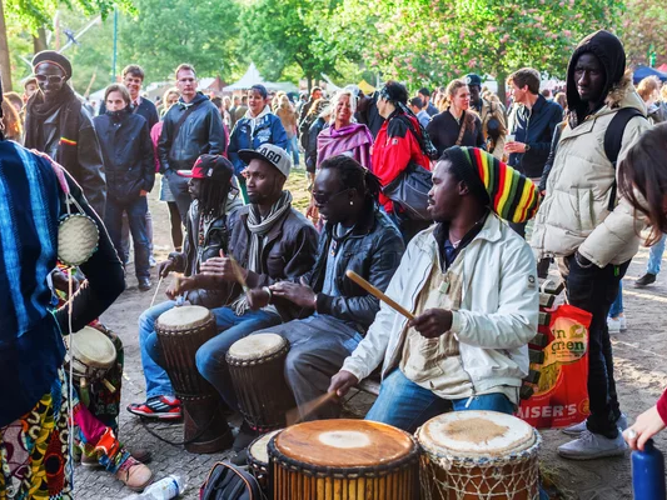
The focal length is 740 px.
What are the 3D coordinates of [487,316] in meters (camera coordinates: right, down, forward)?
(0.62, 0.27, 2.99)

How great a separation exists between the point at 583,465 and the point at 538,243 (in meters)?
1.19

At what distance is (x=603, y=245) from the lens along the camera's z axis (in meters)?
3.51

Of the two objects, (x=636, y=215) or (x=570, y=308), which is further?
(x=570, y=308)

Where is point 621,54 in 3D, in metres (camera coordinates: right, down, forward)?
(1.43, -0.97, 3.68)

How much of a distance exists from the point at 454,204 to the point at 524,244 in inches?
13.7

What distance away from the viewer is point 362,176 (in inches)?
156

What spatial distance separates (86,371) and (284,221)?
1.40 metres

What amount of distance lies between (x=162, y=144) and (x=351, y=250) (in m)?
4.62

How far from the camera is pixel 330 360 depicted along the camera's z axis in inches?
147

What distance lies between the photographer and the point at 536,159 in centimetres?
742

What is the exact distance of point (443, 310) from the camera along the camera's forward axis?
2916 mm

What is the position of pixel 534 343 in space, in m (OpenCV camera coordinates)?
(0.99, 0.46, 3.63)

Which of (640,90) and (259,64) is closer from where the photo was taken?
(640,90)

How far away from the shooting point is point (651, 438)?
6.87 feet

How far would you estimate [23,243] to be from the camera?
2.15 metres

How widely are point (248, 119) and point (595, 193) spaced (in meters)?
5.70

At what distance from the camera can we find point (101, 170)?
673 cm

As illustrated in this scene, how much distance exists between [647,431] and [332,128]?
5.77 m

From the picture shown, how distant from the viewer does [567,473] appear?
3815 mm

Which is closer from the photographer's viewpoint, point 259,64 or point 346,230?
point 346,230

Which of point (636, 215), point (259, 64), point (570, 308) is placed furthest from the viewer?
point (259, 64)

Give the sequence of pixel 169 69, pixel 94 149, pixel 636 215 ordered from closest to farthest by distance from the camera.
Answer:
pixel 636 215, pixel 94 149, pixel 169 69
